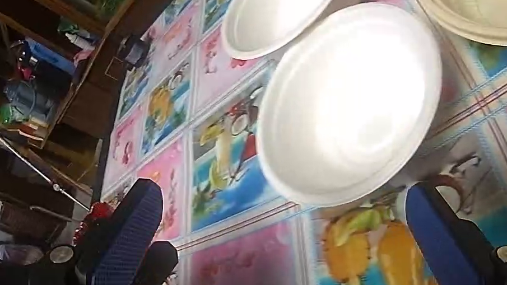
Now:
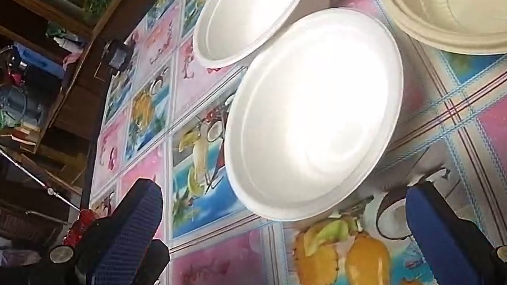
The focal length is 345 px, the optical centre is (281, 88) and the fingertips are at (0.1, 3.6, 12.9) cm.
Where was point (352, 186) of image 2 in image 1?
[385, 177]
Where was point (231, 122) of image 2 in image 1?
[263, 113]
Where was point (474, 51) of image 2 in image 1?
[504, 42]
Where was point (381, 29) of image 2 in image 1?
[418, 23]
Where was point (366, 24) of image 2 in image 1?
[401, 18]
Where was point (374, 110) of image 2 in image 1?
[409, 102]
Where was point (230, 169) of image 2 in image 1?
[263, 158]
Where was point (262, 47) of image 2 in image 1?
[294, 40]
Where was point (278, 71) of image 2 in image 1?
[309, 64]
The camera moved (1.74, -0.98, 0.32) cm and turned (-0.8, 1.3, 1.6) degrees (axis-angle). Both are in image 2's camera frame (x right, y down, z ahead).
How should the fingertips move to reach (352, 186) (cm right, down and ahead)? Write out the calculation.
Match in image 1: (385, 177)
Lens distortion: too large to triangulate
Estimated depth ~ 14.9 cm
Right of the camera ~ 3.2 cm
Down from the camera ~ 4.4 cm
Offset = (right, down, depth) - fingertips = (3.2, 4.4, 14.9) - (0.1, 3.6, 12.9) = (3.1, 0.8, 2.0) cm
Between the fingers? no
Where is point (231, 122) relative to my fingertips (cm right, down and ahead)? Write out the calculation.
Match in image 1: (263, 113)
Lens distortion: small
With the camera's turn undone = (263, 113) rotated by (0.8, -1.3, -1.6) degrees = (256, 109)
Parallax in x = 256 - 231 = 25 px
Pixels from centre = 256 - 281 = -25 px
Depth = (focal length * move right - pixels from centre * move ahead) / parallax = (345 * 1.74 - (-25) * 0.32) / 25 = (600.3 - (-8)) / 25 = 608.3 / 25 = 24.3 cm
Right of the camera = (x - centre x) * depth / focal length = (231 - 281) * 24.3 / 345 = -3.5 cm
Down from the camera = (y - centre y) * depth / focal length = (122 - 88) * 24.3 / 345 = 2.4 cm
Offset = (right, down, depth) - fingertips = (-3.5, 2.4, 24.3) - (0.1, 3.6, 12.9) = (-3.6, -1.2, 11.4) cm
Between the fingers? no
